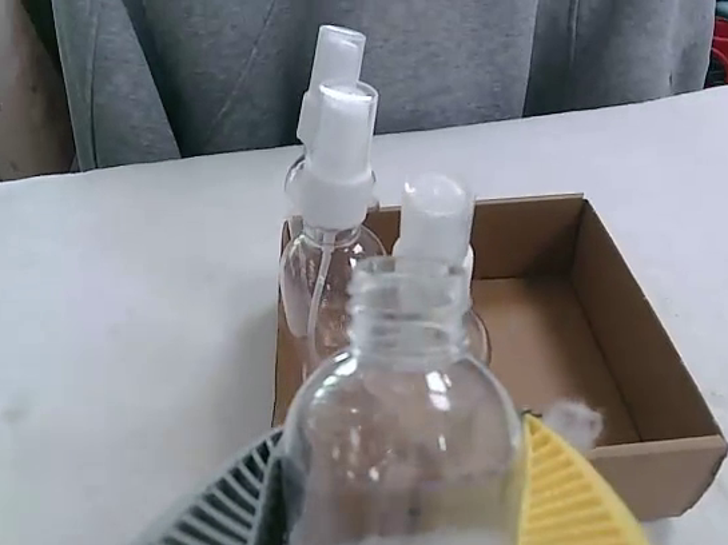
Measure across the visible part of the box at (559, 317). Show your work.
Real size ≈ 17.0 cm
Edges: (491, 200), (674, 514)
Size in the image = sqrt((674 - 491)^2 + (514 - 200)^2) = 363 px
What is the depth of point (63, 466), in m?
0.270
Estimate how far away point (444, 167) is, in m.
0.445
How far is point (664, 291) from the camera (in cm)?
33.9
